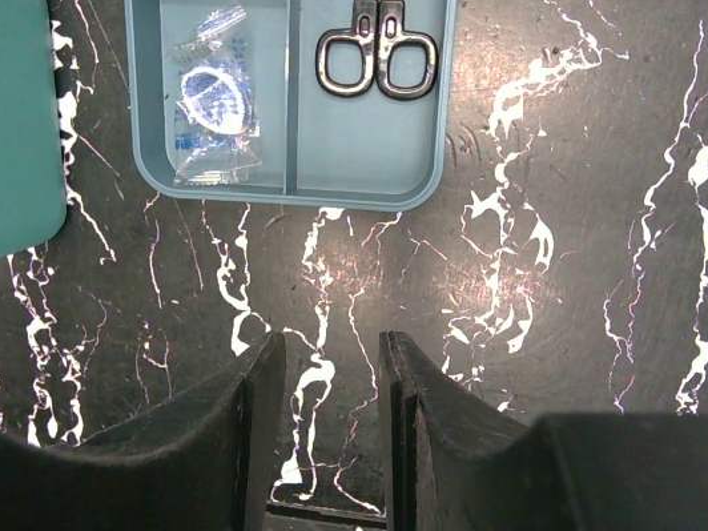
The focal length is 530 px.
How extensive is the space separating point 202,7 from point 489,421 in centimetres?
26.8

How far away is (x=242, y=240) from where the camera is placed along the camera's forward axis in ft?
0.99

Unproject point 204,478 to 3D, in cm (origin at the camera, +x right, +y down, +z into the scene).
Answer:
(-1.9, 2.7, 6.6)

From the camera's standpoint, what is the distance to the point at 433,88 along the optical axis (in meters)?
0.27

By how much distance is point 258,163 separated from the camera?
27.8 centimetres

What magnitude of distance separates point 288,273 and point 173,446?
24.5cm

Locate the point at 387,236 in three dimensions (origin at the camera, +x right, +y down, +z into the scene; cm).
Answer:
(1.9, -1.6, 29.5)

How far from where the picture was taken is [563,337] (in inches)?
11.78

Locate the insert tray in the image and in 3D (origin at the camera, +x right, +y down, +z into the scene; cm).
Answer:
(358, 156), at (0.3, -5.8, 28.4)

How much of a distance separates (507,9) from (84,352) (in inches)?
12.42

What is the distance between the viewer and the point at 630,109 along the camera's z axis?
266 mm

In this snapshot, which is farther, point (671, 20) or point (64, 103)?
point (64, 103)

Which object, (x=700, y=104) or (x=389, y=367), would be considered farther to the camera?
(x=700, y=104)

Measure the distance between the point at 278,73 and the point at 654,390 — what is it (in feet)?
0.91

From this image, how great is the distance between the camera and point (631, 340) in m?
0.30

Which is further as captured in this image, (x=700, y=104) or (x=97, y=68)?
(x=97, y=68)

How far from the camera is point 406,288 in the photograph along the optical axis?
0.987 feet

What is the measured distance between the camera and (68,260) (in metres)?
0.32
